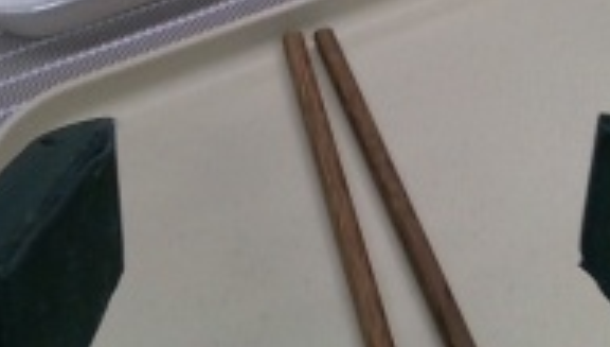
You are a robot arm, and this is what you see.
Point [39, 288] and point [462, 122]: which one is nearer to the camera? point [39, 288]
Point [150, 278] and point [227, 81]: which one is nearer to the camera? point [150, 278]
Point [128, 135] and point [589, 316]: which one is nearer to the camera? point [589, 316]
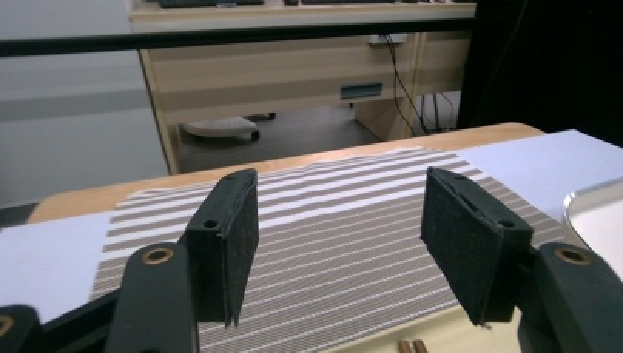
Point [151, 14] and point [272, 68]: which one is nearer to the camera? point [151, 14]
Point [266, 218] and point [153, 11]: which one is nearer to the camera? point [266, 218]
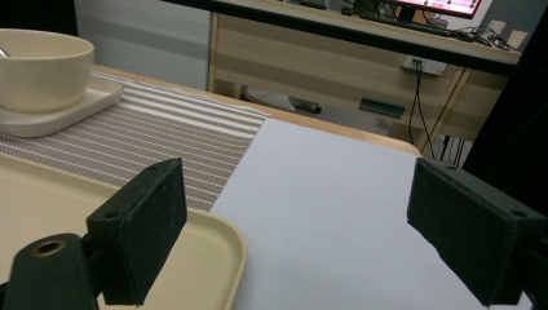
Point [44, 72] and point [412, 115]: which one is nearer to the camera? point [44, 72]
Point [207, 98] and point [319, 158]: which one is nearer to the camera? point [319, 158]
